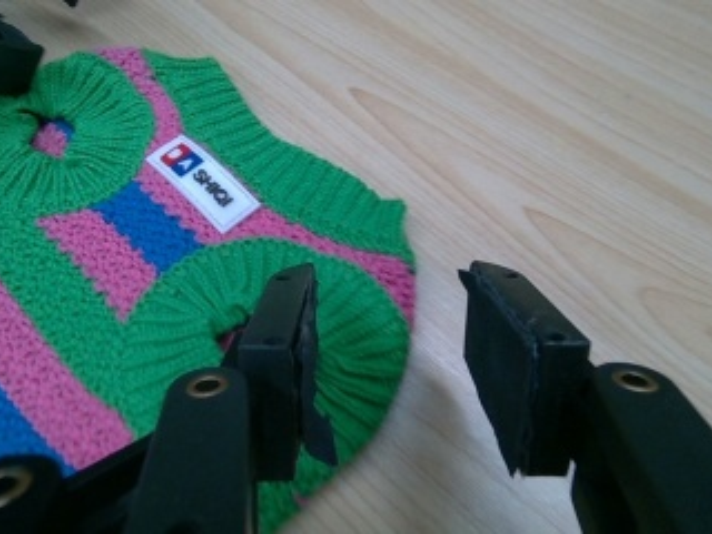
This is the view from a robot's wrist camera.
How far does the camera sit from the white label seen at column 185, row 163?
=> Close to 14.6 centimetres.
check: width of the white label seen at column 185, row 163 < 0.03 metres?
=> Yes.
